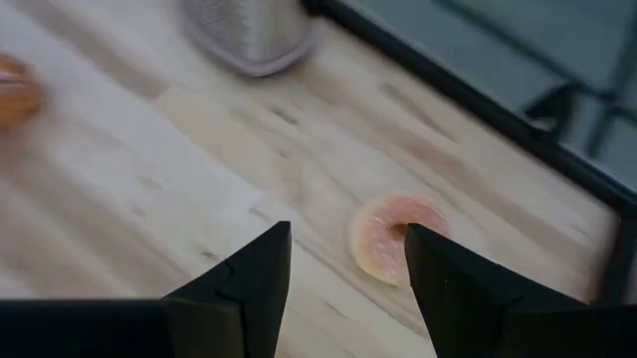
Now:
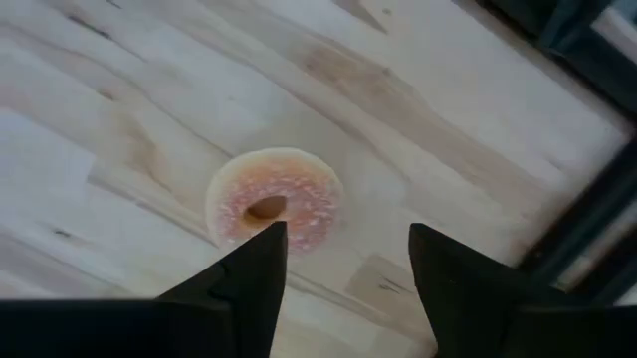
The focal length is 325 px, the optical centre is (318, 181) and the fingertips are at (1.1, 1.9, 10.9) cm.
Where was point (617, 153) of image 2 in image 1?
[615, 226]
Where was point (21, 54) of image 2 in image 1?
[237, 125]
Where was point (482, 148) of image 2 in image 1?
[529, 214]
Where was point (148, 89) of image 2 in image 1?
[313, 153]
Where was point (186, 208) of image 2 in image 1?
[323, 240]
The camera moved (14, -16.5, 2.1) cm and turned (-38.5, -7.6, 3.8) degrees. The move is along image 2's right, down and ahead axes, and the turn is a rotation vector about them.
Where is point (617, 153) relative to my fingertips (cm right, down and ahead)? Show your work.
Same point in image 1: (615, 226)
Lens distortion: small
With the camera's turn undone = (615, 226) rotated by (38.5, 7.6, -3.8) degrees = (773, -57)
Parallax in y = -57 - 153 = -210 px
Pixels from centre = -57 - 181 = -238 px
Depth = (focal length * move down - pixels from centre * move ahead) / parallax = (325 * (-16.5) - (-238) * 2.1) / (-210) = (-5362.5 - (-499.8)) / (-210) = -4862.7 / (-210) = 23.2 cm
Right of the camera ~ 21.6 cm
Down from the camera ~ -2.0 cm
From the fingertips = (right, down, depth) - fingertips = (21.6, -2.0, 23.2) - (1.1, 1.9, 10.9) = (20.5, -3.9, 12.3) cm
Would closing now pinch that exact spot? no
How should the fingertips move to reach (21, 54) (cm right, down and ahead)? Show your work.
Same point in image 1: (237, 125)
Lens distortion: small
With the camera's turn undone = (237, 125) rotated by (38.5, 7.6, -3.8) degrees = (243, -167)
Parallax in x = 243 - 21 = 222 px
Pixels from centre = 243 - 318 = -75 px
Depth = (focal length * move right - pixels from centre * move ahead) / parallax = (325 * 14 - (-75) * 2.1) / 222 = (4550 - (-157.5)) / 222 = 4707.5 / 222 = 21.2 cm
Right of the camera ~ -19.6 cm
Down from the camera ~ -8.4 cm
From the fingertips = (right, down, depth) - fingertips = (-19.6, -8.4, 21.2) - (1.1, 1.9, 10.9) = (-20.7, -10.3, 10.3) cm
Would closing now pinch that exact spot? no
